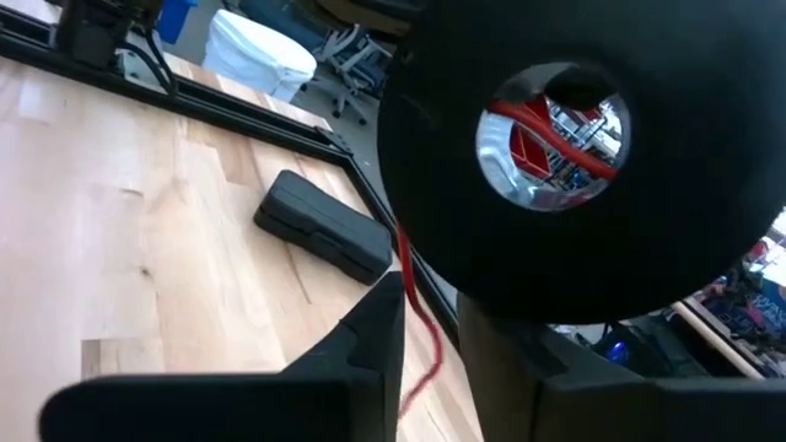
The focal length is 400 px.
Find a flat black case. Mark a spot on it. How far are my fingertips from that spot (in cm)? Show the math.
Where the fingertips would meet: at (433, 290), depth ~ 10.9 cm
Flat black case: at (327, 227), depth ~ 42.9 cm
Forward = object depth - fingertip depth = 42.9 - 10.9 = 32.0 cm
Right of the fingertips ~ -8.4 cm
Down from the fingertips ~ -1.3 cm
Total distance = sqrt(forward**2 + right**2 + down**2) = sqrt(32.0**2 + (-8.4)**2 + (-1.3)**2) = 33.1 cm
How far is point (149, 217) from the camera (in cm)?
34.0
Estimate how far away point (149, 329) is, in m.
0.267
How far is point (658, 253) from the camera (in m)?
0.069
